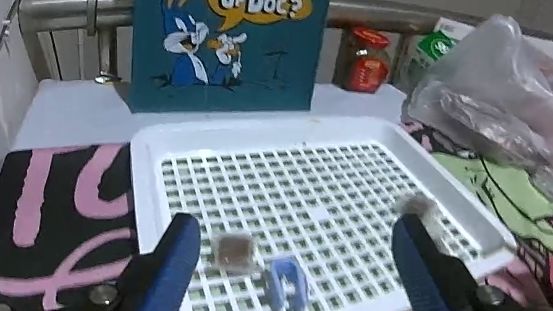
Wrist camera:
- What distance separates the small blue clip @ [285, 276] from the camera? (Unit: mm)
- Close to 257 millimetres.
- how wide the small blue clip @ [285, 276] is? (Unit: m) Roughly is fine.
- roughly 0.03 metres
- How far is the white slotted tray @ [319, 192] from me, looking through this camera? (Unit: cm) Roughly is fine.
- Approximately 37 centimetres.
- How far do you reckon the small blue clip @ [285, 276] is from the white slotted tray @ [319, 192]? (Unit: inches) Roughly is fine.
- I get 5 inches.
